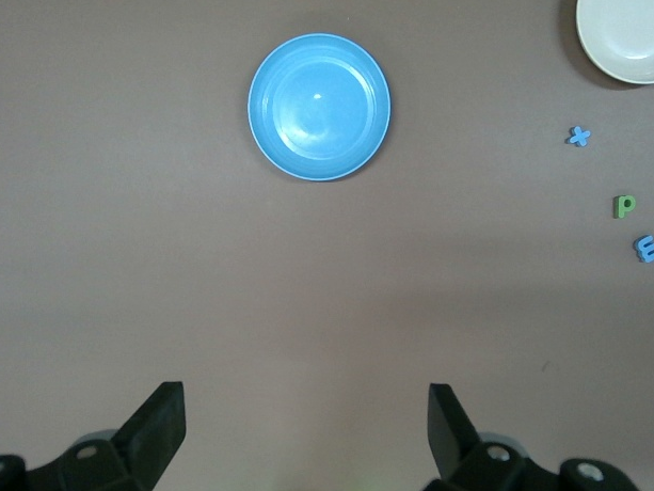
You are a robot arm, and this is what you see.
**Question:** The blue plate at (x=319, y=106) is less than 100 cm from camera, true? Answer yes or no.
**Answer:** yes

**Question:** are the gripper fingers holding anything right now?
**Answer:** No, nothing held

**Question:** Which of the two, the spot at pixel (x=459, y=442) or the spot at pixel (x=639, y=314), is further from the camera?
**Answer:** Farther: the spot at pixel (x=639, y=314)

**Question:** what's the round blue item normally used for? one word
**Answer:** Eating

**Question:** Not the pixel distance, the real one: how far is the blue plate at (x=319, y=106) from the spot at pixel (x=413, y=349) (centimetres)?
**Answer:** Straight line: 39.3 cm.

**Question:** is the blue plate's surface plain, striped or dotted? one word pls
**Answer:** Plain

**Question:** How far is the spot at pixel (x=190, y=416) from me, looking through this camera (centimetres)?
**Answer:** Roughly 67.1 cm from the viewpoint.

